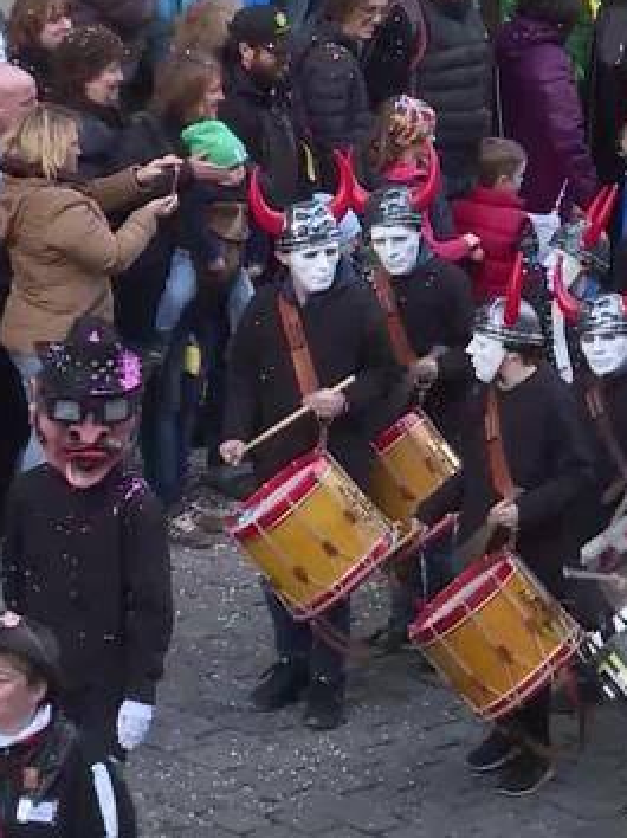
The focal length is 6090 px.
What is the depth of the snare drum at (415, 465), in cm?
1932.8
